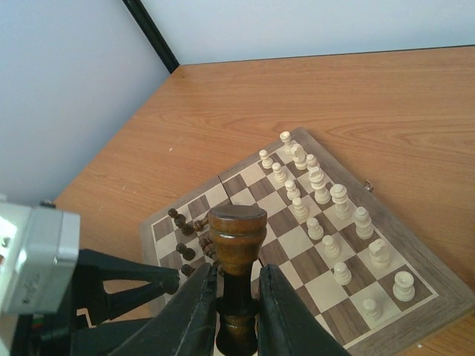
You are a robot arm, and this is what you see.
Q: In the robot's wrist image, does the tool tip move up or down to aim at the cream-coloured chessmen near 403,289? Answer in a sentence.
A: For pointing at the cream-coloured chessmen near 403,289, the required shift in the wrist image is down.
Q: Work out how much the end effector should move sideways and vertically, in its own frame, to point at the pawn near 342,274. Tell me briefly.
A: Move the gripper 3.6 inches right and 5.0 inches down.
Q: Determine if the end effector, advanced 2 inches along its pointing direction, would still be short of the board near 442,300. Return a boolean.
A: true
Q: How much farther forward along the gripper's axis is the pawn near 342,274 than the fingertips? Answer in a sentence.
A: The remaining forward travel before the fingers are even with the pawn near 342,274 is 4.9 inches.
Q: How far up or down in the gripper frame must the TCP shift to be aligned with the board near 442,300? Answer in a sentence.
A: Measured in the wrist cam image, the board near 442,300's vertical distance from the end effector's aim line is 4.9 inches down.
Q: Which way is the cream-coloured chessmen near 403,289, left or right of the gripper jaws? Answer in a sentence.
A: The cream-coloured chessmen near 403,289 is positioned to the gripper's right.
